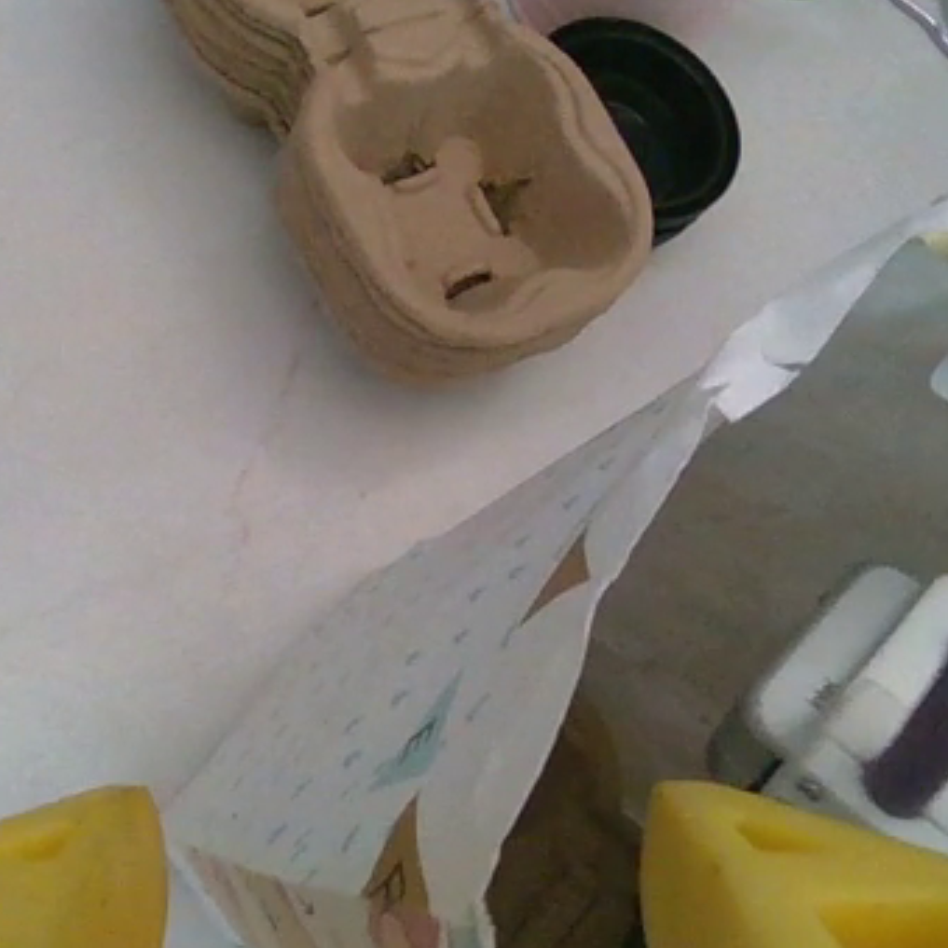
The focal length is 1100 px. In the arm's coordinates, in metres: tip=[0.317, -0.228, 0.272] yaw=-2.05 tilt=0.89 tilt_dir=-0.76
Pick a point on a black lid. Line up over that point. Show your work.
Black lid: at (672, 113)
Spot straight below the gripper: (122, 873)
Offset right in the picture ≈ 0.189 m
Offset up in the picture ≈ 0.283 m
Picture right, in the arm's axes = (cos(yaw), sin(yaw)) = (cos(-2.05), sin(-2.05)) = (-0.461, -0.887)
Picture up, in the arm's axes = (-sin(yaw), cos(yaw)) = (0.887, -0.461)
Move = offset right × picture right + offset up × picture up = 0.189 × (-0.461, -0.887) + 0.283 × (0.887, -0.461) = (0.164, -0.298) m
Goal = tip + move = (0.317, -0.228) + (0.164, -0.298) = (0.481, -0.526) m
Distance to move = √(0.164² + (-0.298)²) = 0.340 m
Lined up before the move (within 0.02 m)? 0.340 ≥ 0.02, so no
